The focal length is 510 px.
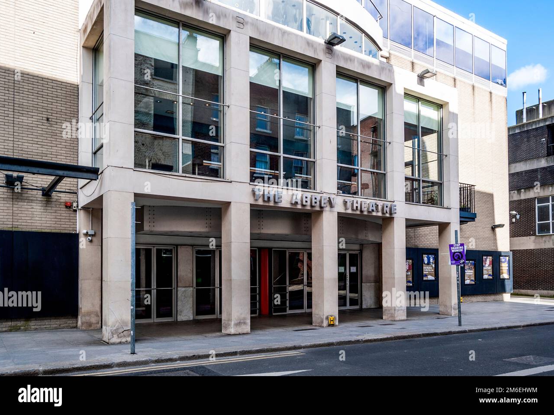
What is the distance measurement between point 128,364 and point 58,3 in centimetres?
1179

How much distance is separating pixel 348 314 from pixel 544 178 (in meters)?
23.5

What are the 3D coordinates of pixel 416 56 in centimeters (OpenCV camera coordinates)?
(694, -754, 2533)

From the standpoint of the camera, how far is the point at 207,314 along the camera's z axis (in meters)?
18.1

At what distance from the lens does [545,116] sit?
37.9 meters

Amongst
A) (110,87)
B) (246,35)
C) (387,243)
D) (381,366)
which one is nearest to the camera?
(381,366)

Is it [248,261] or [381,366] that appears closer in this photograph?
[381,366]

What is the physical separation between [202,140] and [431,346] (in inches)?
323

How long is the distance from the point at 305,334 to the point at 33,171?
8.08 metres

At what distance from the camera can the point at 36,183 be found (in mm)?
15020

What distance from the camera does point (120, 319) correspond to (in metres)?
12.2

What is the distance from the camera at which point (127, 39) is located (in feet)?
42.9

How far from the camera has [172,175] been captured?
44.5 feet

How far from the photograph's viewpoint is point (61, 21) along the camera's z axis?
1581 centimetres

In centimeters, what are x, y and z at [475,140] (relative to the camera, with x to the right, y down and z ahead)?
(1086, -365, 2773)

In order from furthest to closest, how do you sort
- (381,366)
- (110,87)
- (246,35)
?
(246,35)
(110,87)
(381,366)

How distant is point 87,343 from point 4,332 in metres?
3.59

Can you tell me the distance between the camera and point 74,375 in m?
8.96

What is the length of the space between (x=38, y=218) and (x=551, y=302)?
26.4 m

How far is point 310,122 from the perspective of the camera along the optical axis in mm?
16998

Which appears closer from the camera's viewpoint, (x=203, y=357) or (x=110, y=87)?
(x=203, y=357)

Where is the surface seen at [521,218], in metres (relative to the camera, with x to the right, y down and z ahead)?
(17.67, 0.83, 36.72)

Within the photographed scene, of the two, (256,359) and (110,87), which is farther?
(110,87)
